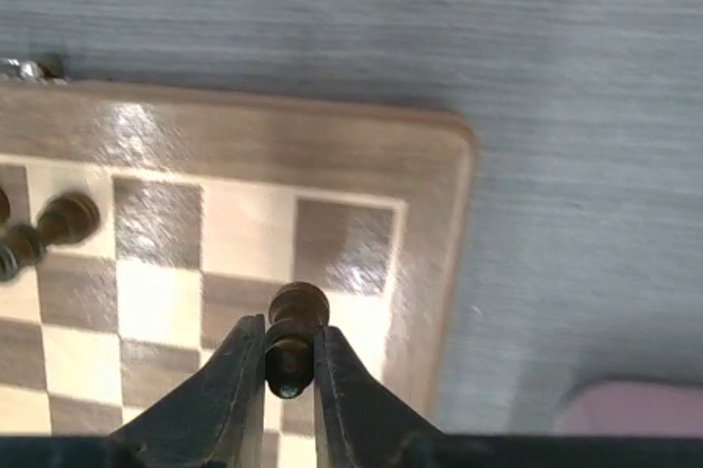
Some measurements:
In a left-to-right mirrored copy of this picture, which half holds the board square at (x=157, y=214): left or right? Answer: Right.
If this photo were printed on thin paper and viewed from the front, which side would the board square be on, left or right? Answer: Left.
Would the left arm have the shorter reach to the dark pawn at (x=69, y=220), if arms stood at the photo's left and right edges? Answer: Yes.
